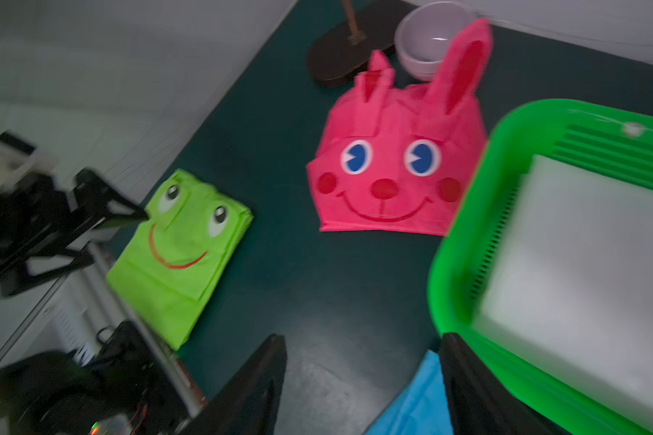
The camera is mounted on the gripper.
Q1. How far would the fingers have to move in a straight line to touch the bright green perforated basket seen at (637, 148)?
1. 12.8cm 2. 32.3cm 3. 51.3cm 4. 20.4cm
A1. 2.

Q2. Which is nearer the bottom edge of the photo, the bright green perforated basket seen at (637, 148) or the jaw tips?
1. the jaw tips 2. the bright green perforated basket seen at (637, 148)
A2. 1.

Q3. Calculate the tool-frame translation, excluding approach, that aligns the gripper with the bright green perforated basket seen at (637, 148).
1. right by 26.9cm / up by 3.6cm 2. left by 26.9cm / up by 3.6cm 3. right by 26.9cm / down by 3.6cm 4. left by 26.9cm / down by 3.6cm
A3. 1.

